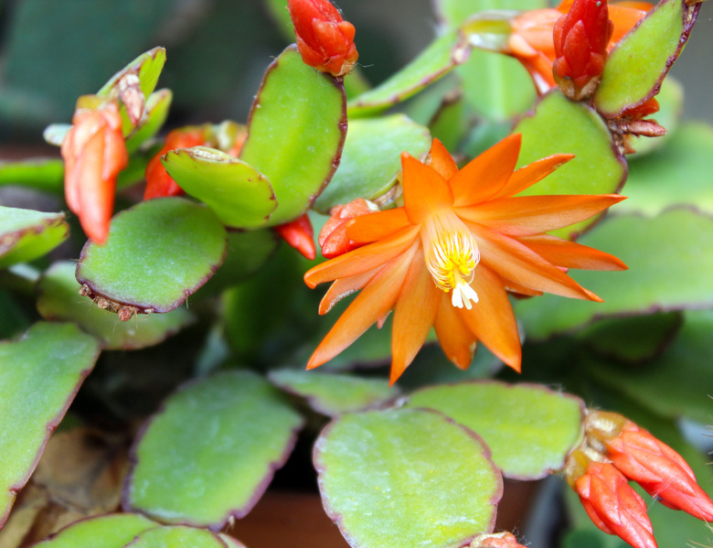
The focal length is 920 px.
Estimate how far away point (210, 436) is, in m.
0.19
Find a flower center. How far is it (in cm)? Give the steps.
Position in the image: (451, 256)
Opposite edges: (438, 212), (468, 309)
Size in the image = √((468 − 438)² + (309 − 212)²) = 102 px
Actual size ≈ 1.7 cm
Distance = focal length × actual size / size in the image = 920 × 1.7 / 102 = 15.3 cm
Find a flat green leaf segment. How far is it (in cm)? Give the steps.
Position in the image: (295, 134)
Opposite edges: (290, 220), (295, 48)
Size in the image = √((295 − 290)² + (220 − 48)²) = 172 px
Actual size ≈ 3.1 cm
Distance = focal length × actual size / size in the image = 920 × 3.1 / 172 = 16.6 cm
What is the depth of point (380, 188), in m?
0.17
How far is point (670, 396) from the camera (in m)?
0.21
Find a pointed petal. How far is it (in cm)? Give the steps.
Position in the image: (537, 212)
Opposite edges: (456, 214), (624, 198)
Size in the image = √((624 − 456)² + (214 − 198)²) = 169 px
Actual size ≈ 2.8 cm
Distance = focal length × actual size / size in the image = 920 × 2.8 / 169 = 15.2 cm
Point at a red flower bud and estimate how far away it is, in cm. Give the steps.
Position in the image: (94, 166)
Opposite edges: (90, 236), (98, 108)
Size in the image = √((98 − 90)² + (236 − 108)²) = 128 px
Actual size ≈ 2.0 cm
Distance = focal length × actual size / size in the image = 920 × 2.0 / 128 = 14.4 cm
